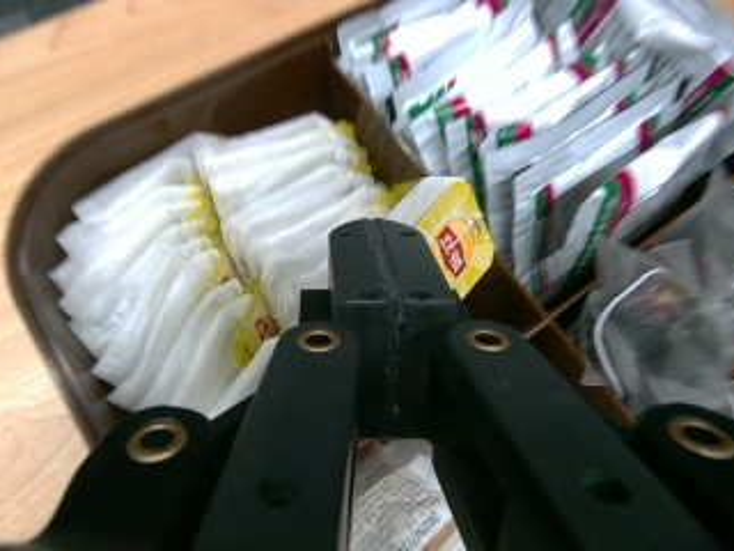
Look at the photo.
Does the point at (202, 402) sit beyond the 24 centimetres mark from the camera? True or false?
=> false
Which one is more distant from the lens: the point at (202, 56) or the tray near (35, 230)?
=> the point at (202, 56)
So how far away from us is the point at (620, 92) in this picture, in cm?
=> 18.1 centimetres
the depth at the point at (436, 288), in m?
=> 0.094 metres
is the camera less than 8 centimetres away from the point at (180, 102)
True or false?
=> false
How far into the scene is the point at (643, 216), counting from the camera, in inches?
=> 7.0 inches
